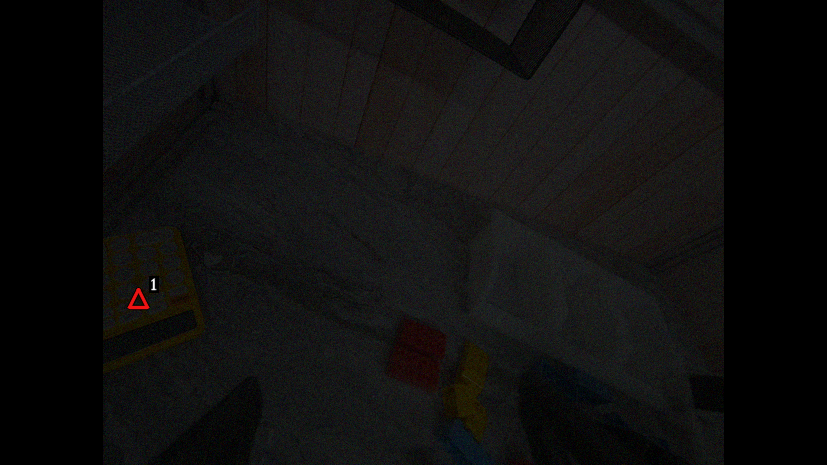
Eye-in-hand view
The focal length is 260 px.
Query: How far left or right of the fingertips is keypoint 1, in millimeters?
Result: Left by 252 millimeters
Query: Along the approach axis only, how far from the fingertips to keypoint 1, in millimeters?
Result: Roughly 153 millimeters
